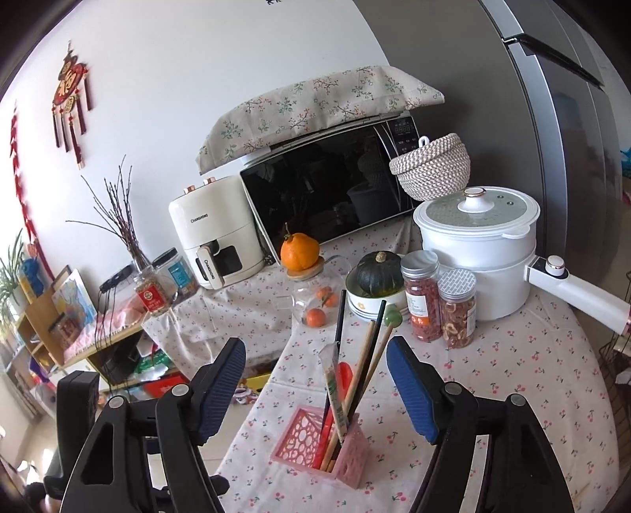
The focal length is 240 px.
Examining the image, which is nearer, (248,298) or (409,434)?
(409,434)

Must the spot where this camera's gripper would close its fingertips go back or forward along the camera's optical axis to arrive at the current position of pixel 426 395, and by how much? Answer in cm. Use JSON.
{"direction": "back", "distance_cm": 5.8}

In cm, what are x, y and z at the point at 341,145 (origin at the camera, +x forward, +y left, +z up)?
(49.9, -5.5, 30.4)

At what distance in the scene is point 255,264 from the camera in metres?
0.677

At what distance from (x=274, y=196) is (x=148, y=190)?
0.602m

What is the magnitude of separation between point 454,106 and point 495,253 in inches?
20.70

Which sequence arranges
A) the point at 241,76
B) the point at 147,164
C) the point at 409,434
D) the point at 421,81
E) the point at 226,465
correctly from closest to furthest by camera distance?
the point at 409,434 < the point at 226,465 < the point at 421,81 < the point at 241,76 < the point at 147,164

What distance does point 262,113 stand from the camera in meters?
0.429

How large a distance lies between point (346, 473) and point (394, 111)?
661 millimetres

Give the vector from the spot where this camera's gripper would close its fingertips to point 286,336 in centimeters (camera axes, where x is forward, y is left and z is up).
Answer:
(58.4, 9.6, -13.9)

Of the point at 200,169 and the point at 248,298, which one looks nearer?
the point at 200,169

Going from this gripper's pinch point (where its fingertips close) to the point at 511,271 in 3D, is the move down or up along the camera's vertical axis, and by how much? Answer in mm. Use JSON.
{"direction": "up", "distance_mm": 46}

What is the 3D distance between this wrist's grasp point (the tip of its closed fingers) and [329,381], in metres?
0.063

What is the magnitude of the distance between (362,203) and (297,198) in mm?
160

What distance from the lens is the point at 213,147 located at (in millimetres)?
420

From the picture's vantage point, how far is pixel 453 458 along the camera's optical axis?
0.045m

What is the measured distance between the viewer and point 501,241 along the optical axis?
0.842 ft

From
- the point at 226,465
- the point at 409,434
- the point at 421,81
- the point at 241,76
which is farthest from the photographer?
the point at 241,76

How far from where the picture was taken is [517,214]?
10.45 inches

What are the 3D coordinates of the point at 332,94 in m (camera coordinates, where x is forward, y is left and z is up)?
(0.425, -0.033, 0.407)

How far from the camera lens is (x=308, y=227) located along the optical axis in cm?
57.9

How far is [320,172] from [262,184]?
0.449 ft

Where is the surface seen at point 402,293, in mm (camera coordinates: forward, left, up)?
(397, -145, -26)

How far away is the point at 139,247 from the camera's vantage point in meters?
0.783

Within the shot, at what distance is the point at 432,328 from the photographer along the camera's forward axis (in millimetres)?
361

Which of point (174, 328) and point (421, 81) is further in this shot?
point (174, 328)

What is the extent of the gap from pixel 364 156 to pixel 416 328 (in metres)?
0.400
